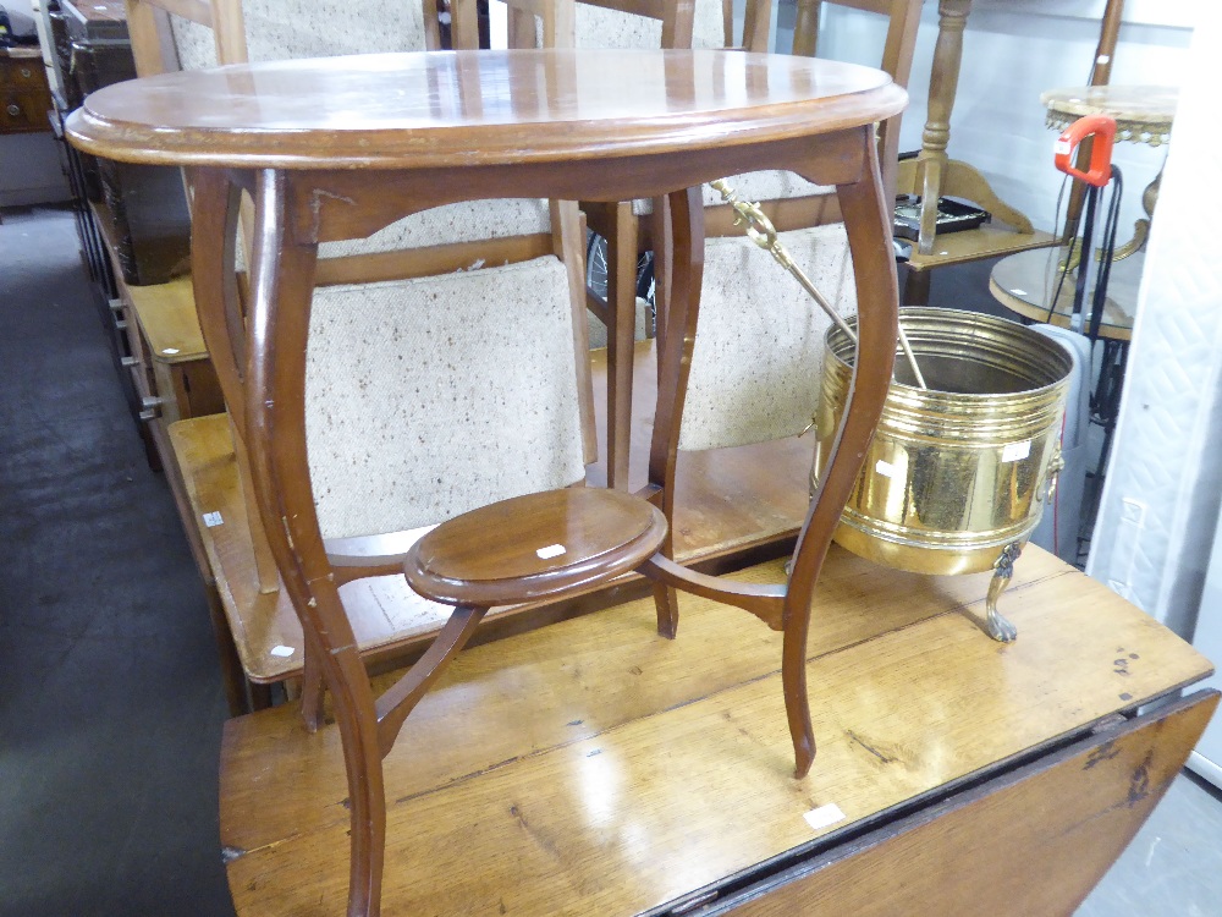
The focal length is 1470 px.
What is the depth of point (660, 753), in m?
1.62
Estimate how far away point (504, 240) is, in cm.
176.6
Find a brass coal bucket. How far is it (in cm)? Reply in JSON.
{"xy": [953, 448], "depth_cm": 166.6}
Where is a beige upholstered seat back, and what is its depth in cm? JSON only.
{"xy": [440, 395], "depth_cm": 174.3}
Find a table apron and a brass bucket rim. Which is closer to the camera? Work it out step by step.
Table apron: pixel (546, 179), depth ≈ 124.6 cm
Brass bucket rim: pixel (953, 328), depth ≈ 186.9 cm
Comparison: 124.6 < 186.9
Closer to the camera: table apron
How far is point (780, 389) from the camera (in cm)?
210.4
